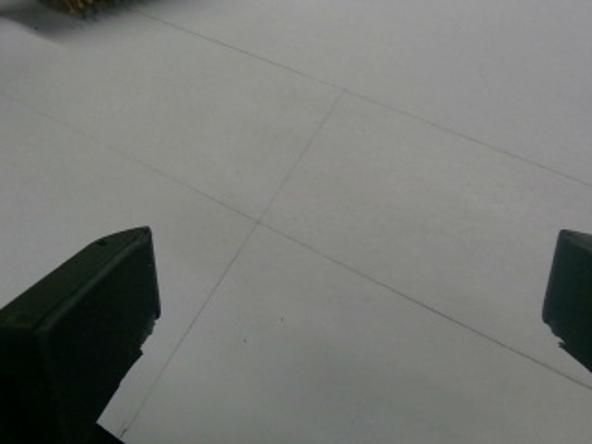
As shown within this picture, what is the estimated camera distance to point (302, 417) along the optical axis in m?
0.162

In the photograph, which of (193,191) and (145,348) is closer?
(145,348)

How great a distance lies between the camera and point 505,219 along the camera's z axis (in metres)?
0.190

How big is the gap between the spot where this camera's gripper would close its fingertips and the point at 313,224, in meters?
0.085

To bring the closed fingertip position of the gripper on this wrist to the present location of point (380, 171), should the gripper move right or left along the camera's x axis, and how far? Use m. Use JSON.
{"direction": "right", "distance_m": 0.030}

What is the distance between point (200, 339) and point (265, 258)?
46mm

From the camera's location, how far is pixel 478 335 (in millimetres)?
169

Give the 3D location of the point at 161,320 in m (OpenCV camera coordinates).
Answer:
(-0.060, 0.045, 0.183)

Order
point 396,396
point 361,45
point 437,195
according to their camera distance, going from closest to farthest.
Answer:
point 396,396
point 437,195
point 361,45

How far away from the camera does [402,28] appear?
9.64 inches

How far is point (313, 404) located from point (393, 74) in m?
0.180

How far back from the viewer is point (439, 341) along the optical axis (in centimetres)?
16.9

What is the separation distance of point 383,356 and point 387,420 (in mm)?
25

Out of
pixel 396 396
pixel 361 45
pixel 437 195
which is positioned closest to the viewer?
pixel 396 396

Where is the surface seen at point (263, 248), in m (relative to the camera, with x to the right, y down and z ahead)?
(-0.015, 0.013, 0.193)

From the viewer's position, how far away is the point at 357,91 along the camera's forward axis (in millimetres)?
227

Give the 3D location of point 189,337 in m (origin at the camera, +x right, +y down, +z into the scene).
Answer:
(-0.047, 0.051, 0.179)

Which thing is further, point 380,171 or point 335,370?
point 380,171

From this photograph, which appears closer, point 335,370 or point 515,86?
point 335,370

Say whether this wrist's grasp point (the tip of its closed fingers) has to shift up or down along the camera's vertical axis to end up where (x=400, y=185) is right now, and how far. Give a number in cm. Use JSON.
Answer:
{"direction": "up", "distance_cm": 2.7}

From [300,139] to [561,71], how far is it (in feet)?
0.511

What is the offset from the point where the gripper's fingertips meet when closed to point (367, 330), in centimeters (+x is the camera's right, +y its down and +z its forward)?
(1.8, 3.9, 6.2)

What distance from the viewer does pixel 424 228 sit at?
19.1 centimetres

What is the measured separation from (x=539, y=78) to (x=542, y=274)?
0.118 meters

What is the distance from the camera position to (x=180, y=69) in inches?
9.61

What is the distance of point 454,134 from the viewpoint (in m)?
0.211

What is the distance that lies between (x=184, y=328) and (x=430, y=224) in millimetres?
124
